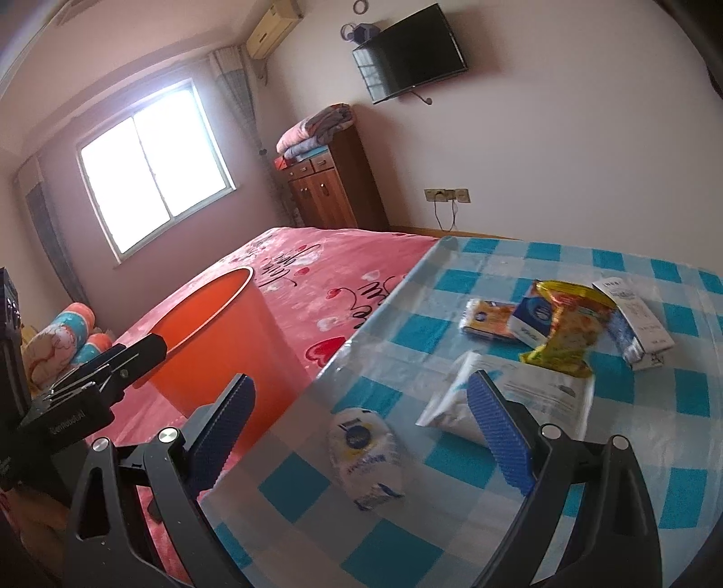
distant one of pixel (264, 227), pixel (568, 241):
pixel (264, 227)
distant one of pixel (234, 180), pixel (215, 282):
pixel (234, 180)
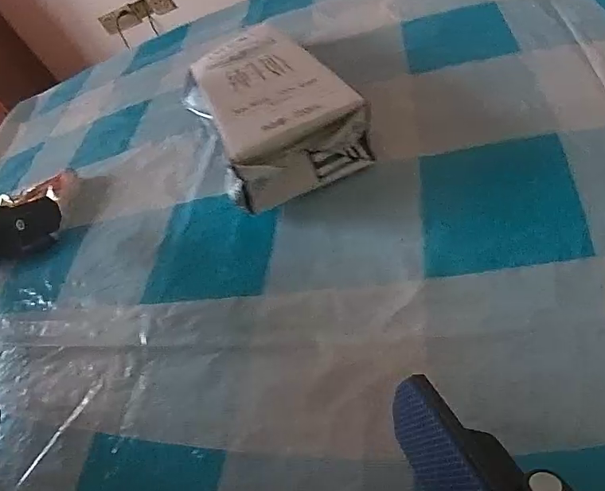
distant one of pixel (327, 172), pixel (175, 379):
pixel (327, 172)
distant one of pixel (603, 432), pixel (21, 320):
pixel (21, 320)
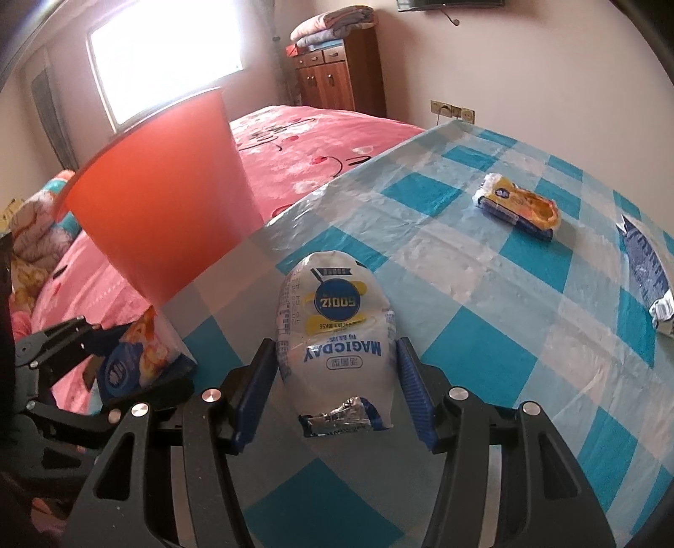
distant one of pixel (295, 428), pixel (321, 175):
pixel (321, 175)
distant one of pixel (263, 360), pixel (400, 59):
pixel (400, 59)
